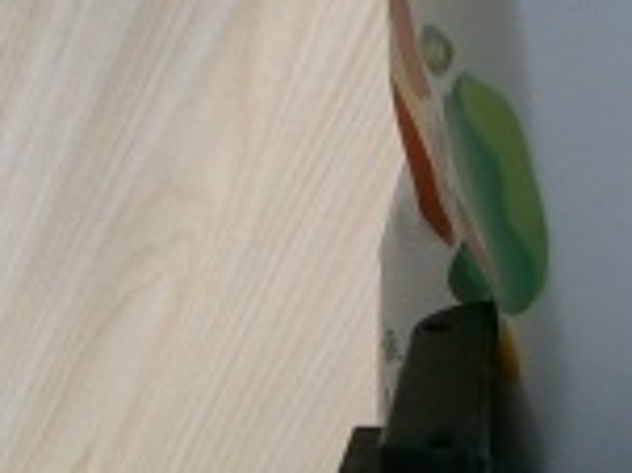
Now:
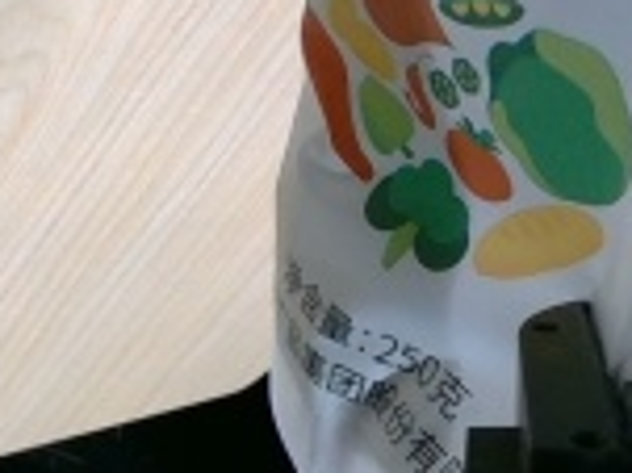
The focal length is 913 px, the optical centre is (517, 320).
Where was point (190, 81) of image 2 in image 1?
[325, 229]
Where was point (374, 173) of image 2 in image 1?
moved
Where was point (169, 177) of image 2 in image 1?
[317, 326]
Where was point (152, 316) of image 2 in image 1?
[318, 464]
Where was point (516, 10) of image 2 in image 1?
moved
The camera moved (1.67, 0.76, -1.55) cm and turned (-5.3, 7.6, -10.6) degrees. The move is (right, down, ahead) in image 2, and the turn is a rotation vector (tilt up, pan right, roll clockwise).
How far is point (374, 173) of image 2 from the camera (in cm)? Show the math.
In image 1: it moved, so can't triangulate
Depth by eye ~ 13.5 cm
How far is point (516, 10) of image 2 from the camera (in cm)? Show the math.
In image 1: it moved, so can't triangulate
Depth by eye ~ 9.7 cm
